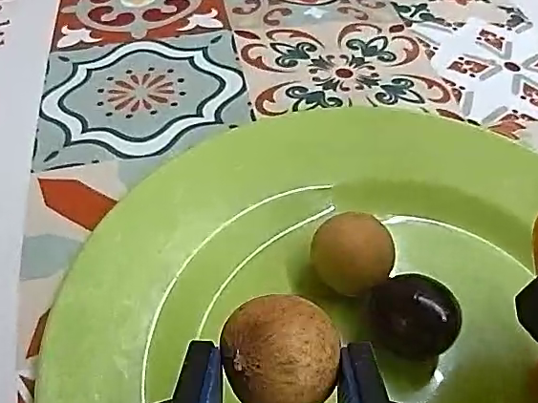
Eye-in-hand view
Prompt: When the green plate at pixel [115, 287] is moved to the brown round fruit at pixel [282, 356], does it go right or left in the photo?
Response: Right

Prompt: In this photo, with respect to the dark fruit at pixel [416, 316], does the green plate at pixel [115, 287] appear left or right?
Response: Left

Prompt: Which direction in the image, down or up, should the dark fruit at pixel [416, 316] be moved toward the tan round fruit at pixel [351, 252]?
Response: Up

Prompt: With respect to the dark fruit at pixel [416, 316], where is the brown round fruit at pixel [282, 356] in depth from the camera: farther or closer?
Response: Closer

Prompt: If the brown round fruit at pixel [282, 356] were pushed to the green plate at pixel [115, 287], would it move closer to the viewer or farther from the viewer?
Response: Farther

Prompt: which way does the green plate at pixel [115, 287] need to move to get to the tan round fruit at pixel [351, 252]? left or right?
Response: Right

